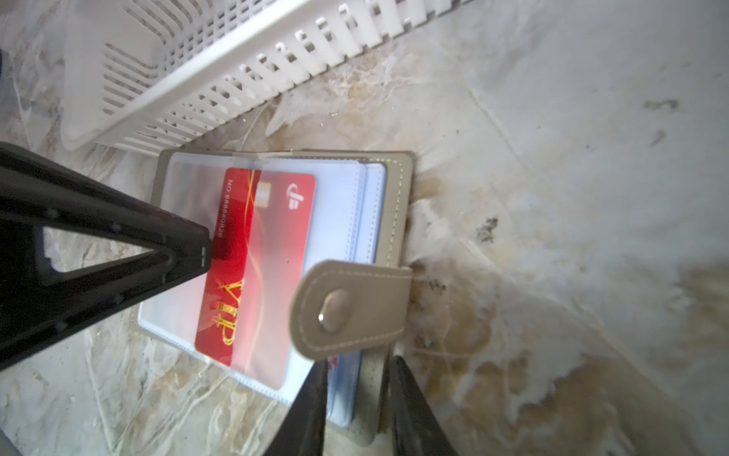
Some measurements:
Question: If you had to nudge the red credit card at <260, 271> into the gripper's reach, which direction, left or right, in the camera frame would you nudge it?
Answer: right

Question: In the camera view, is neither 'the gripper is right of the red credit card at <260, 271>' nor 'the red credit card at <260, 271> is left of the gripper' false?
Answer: yes

